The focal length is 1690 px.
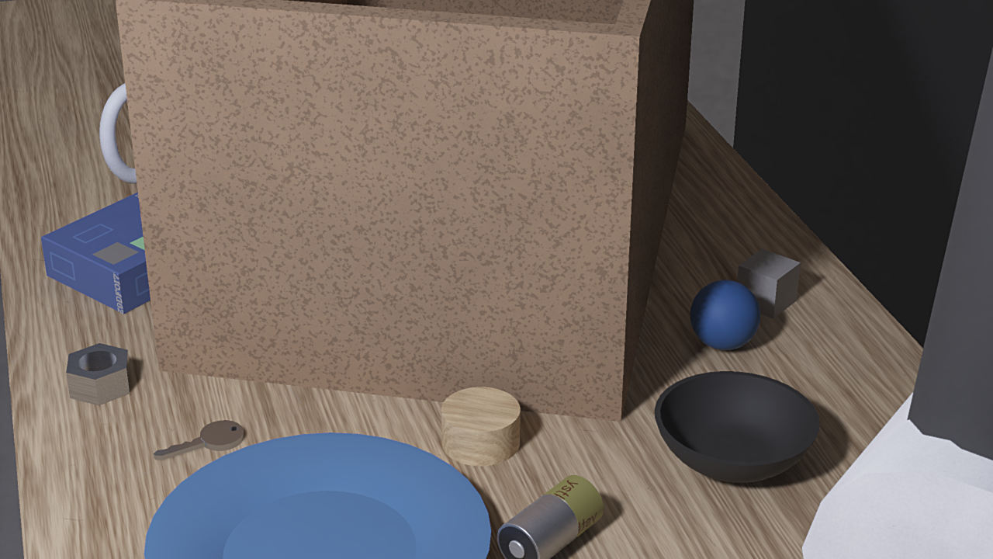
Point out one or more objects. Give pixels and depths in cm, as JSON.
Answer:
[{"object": "cube", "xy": [770, 281], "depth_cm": 98.4}, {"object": "battery", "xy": [551, 520], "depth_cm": 79.3}]

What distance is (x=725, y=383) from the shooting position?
89.6 centimetres

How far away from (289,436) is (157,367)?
121mm

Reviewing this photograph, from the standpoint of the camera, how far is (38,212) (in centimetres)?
110.7

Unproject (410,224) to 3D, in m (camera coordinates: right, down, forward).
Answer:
(-0.044, -0.028, 0.867)

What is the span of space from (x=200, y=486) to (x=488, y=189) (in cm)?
20.5

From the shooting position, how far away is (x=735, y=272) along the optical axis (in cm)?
104.1

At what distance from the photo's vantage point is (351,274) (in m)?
0.89

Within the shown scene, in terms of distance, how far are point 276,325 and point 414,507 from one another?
0.15 meters

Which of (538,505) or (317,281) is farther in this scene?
(317,281)

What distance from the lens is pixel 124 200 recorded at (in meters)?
1.06

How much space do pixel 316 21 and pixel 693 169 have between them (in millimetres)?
413

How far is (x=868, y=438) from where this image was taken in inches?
35.06

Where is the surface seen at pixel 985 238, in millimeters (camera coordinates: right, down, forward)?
(135, -11, 466)

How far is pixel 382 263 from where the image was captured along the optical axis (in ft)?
2.89

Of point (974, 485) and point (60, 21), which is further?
point (60, 21)

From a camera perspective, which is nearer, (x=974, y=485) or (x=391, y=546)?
(x=974, y=485)

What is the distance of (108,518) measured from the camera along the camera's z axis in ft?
2.73
